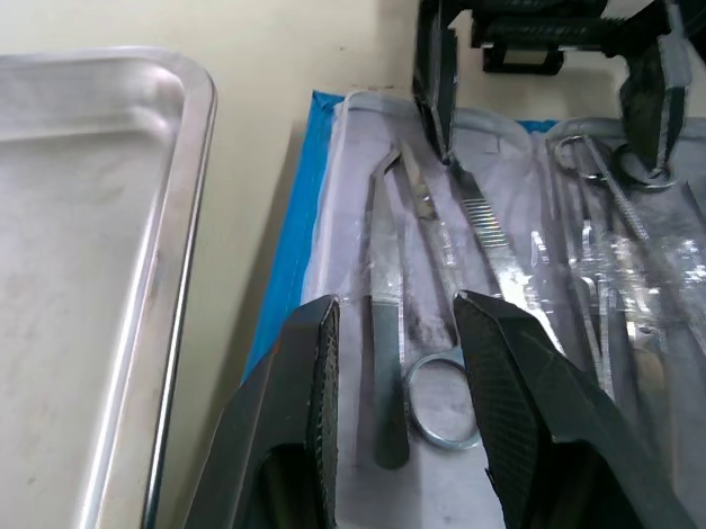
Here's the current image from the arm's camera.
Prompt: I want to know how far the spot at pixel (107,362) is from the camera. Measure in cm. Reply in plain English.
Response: The distance from the camera to the spot at pixel (107,362) is 13.9 centimetres.

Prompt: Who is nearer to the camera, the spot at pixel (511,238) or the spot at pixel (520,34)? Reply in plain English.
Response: From the camera's viewpoint, the closer of the spot at pixel (511,238) and the spot at pixel (520,34) is the spot at pixel (511,238).

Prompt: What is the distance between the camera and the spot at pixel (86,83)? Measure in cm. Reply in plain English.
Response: From the lens, the spot at pixel (86,83) is about 20.4 centimetres away.

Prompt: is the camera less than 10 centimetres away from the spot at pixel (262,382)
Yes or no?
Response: yes

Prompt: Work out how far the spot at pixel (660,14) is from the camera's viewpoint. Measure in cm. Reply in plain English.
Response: The camera sees the spot at pixel (660,14) at a depth of 16.5 centimetres.

